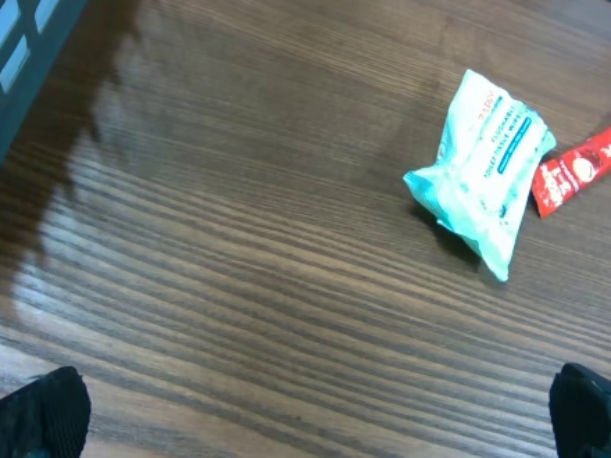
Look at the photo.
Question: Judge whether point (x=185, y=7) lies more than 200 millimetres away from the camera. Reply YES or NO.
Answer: YES

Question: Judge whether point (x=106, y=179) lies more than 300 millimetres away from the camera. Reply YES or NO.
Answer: NO

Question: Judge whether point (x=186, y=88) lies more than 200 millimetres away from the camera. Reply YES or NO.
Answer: YES

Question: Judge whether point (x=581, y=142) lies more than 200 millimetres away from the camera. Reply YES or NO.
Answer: YES

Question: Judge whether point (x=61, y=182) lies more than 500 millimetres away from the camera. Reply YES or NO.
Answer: NO

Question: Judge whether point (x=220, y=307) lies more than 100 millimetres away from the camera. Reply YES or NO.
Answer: YES

